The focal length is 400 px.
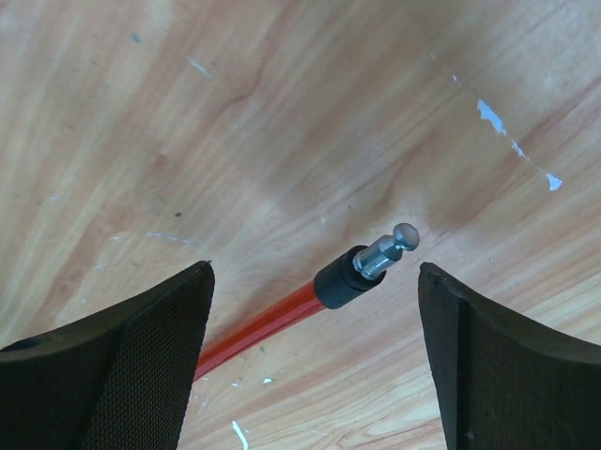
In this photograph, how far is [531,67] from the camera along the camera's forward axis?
0.401 feet

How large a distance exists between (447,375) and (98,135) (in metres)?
0.18

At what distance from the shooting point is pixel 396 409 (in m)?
0.22

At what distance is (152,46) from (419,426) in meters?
0.23

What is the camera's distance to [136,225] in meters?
0.22

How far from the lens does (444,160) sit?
146 mm

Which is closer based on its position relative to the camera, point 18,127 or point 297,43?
point 297,43

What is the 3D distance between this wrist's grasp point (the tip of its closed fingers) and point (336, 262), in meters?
0.009

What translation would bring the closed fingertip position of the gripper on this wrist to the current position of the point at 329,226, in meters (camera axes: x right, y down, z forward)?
(0.007, -0.018, 0.028)

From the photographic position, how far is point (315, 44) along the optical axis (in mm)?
144

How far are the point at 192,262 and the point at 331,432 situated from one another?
0.445 ft

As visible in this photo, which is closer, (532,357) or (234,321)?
(532,357)

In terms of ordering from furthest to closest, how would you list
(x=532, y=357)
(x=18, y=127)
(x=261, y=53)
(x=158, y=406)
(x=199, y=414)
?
1. (x=199, y=414)
2. (x=18, y=127)
3. (x=261, y=53)
4. (x=158, y=406)
5. (x=532, y=357)

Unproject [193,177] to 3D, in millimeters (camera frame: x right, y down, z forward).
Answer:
(-49, -22, 191)

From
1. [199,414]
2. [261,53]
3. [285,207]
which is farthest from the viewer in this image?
[199,414]

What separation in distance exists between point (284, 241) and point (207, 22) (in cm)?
9.6

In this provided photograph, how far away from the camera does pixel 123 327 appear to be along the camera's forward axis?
0.295 feet

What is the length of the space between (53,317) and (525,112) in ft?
1.02

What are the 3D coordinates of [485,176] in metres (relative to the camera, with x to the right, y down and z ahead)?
(0.068, -0.018, 0.143)

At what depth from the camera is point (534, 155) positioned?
134 millimetres

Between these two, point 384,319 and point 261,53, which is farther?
point 384,319

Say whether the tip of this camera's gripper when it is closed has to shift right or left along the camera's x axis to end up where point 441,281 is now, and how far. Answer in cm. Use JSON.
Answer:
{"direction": "right", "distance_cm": 3.7}

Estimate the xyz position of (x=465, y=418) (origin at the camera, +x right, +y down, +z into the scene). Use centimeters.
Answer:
(4.1, 4.8, 9.6)

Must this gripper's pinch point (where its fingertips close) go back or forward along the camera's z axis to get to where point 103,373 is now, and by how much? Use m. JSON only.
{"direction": "back", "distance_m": 0.068}

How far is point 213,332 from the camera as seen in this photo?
0.23 metres

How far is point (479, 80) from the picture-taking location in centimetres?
13.0

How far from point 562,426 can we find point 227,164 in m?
0.15
